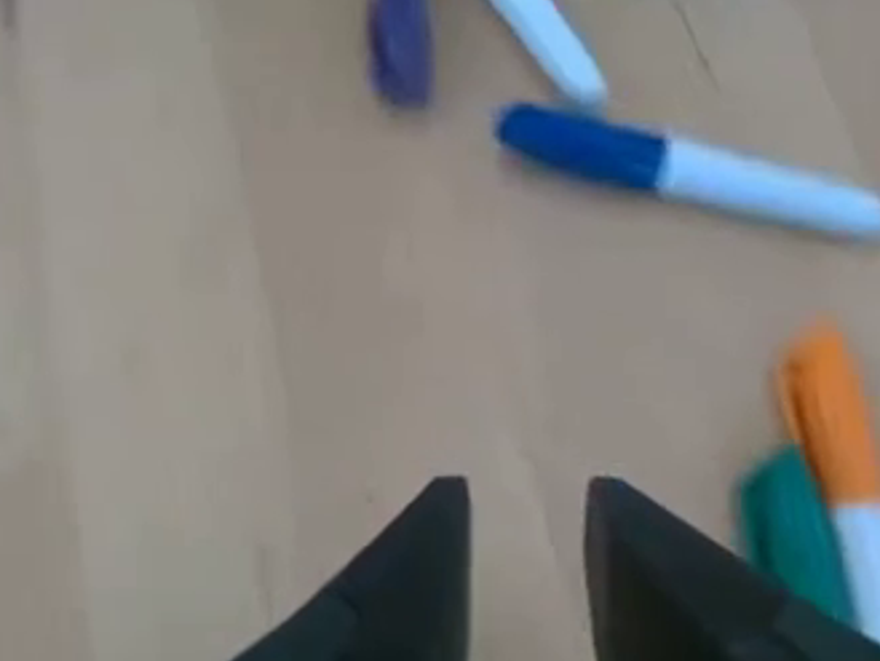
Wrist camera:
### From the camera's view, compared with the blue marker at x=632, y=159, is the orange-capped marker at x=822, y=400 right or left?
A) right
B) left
A

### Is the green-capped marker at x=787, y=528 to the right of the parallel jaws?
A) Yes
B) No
A

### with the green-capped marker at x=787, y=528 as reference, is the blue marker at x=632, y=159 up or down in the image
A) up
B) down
A

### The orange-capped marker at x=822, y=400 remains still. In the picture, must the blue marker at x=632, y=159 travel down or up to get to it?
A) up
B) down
B

